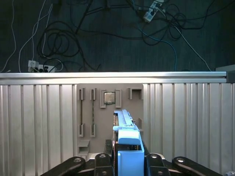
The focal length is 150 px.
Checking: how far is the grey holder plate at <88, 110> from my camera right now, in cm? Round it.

About 45 centimeters from the camera.

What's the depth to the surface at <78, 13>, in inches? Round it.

Its depth is about 51 inches.

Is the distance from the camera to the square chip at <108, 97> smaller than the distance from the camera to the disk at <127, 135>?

no

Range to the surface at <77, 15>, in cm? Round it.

Somewhere near 128 centimeters.

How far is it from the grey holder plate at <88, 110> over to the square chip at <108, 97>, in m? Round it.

I'd say 0.07 meters.

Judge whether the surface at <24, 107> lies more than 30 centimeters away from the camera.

yes

